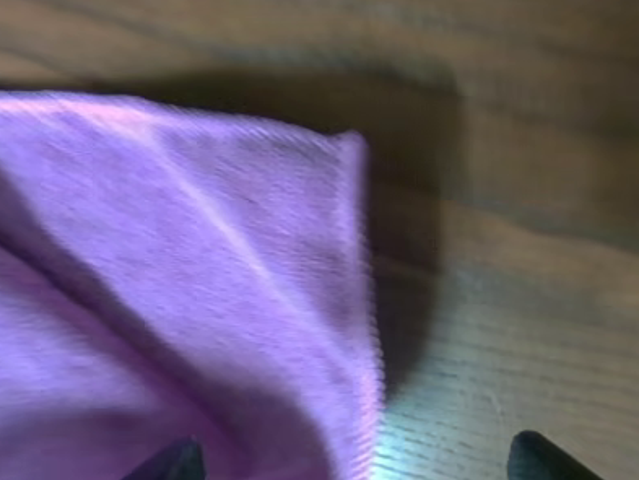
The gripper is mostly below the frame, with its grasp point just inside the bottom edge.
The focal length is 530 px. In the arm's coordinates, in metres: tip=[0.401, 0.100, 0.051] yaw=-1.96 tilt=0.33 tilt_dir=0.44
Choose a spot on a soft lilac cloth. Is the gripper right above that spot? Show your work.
Soft lilac cloth: pixel (101, 293)
Spot straight below the gripper: (401, 357)
Gap right in the picture ≈ -0.099 m
Gap up in the picture ≈ 0.014 m
Picture right, in the arm's axes = (cos(yaw), sin(yaw)) = (cos(-1.96), sin(-1.96)) = (-0.379, -0.925)
Picture up, in the arm's axes = (-sin(yaw), cos(yaw)) = (0.925, -0.379)
Move = gap right × picture right + gap up × picture up = -0.099 × (-0.379, -0.925) + 0.014 × (0.925, -0.379) = (0.050, 0.086) m
New position = tip + move = (0.401, 0.100) + (0.050, 0.086) = (0.451, 0.186) m
Length of the move = √(0.050² + 0.086²) = 0.099 m
Lined up (within 0.02 m)? 0.099 ≥ 0.02, so no
